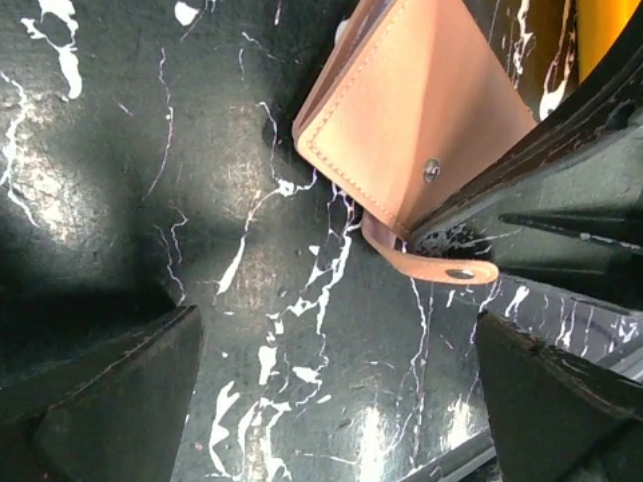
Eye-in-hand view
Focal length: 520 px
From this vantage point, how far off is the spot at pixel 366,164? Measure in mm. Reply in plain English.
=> The image puts the spot at pixel 366,164 at a depth of 169 mm.
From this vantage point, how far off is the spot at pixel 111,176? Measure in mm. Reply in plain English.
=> The image puts the spot at pixel 111,176 at a depth of 135 mm.
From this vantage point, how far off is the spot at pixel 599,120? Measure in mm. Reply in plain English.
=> The image puts the spot at pixel 599,120 at a depth of 140 mm.
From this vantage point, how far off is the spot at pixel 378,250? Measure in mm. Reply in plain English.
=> The image puts the spot at pixel 378,250 at a depth of 187 mm.
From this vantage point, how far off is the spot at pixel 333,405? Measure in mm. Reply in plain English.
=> The image puts the spot at pixel 333,405 at a depth of 206 mm.
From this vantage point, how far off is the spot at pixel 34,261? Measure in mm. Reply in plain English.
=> The image puts the spot at pixel 34,261 at a depth of 128 mm.
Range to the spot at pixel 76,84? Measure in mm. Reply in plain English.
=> In camera coordinates, the spot at pixel 76,84 has a depth of 125 mm.
